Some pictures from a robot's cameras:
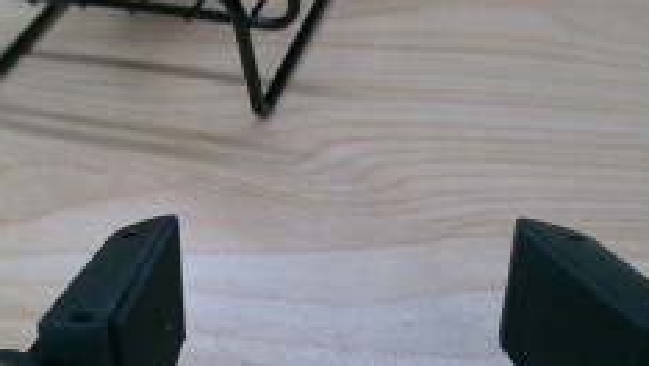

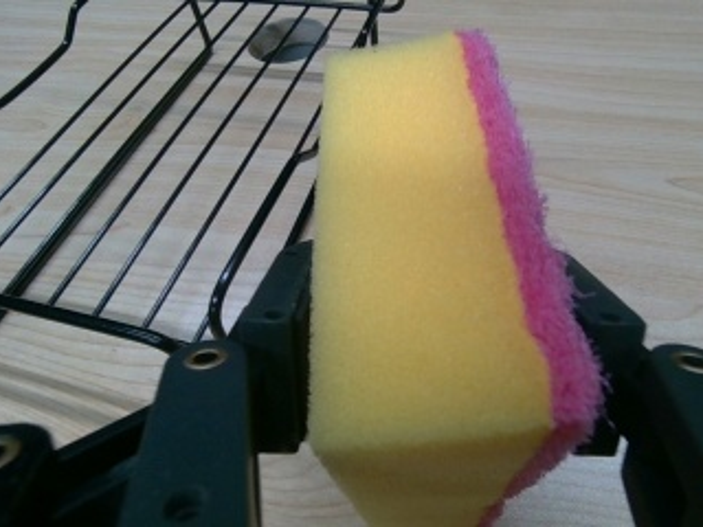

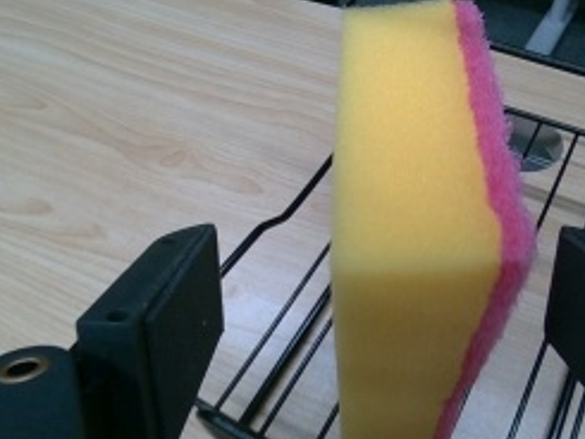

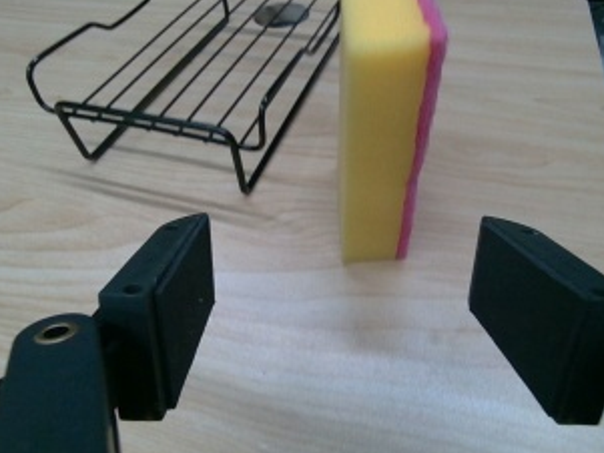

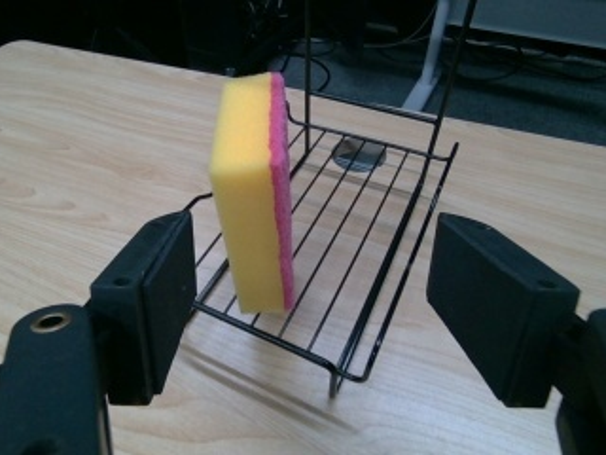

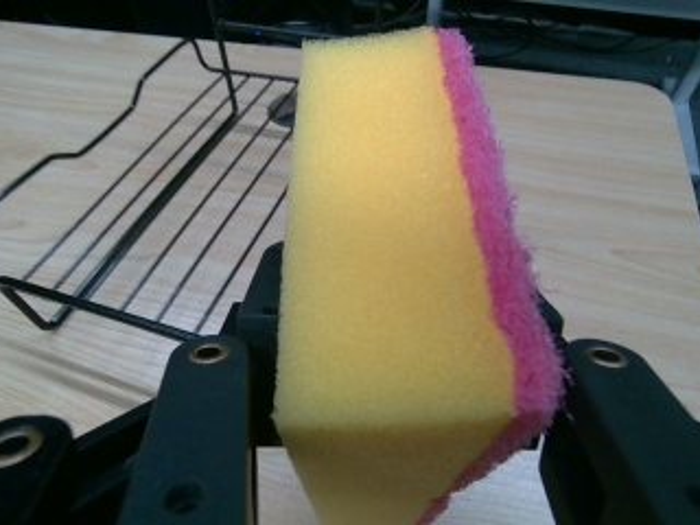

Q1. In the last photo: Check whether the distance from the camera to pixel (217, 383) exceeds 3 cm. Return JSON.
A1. {"value": true}

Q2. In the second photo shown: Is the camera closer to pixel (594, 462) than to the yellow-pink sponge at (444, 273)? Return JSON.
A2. {"value": false}

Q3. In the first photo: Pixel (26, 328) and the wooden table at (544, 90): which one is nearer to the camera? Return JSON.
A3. {"value": "pixel (26, 328)"}

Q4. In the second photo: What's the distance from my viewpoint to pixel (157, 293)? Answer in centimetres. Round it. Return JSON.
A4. {"value_cm": 20}

